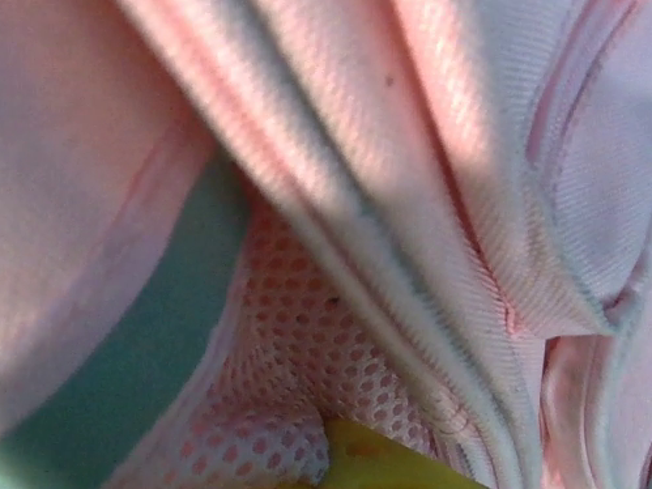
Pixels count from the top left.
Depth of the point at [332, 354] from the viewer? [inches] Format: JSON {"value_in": 3.3}
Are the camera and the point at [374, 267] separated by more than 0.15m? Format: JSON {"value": false}
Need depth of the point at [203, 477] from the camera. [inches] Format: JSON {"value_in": 2.5}
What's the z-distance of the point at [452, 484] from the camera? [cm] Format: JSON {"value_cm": 6.7}
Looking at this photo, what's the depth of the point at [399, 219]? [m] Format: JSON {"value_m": 0.072}
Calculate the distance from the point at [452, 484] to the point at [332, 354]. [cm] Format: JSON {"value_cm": 2.7}
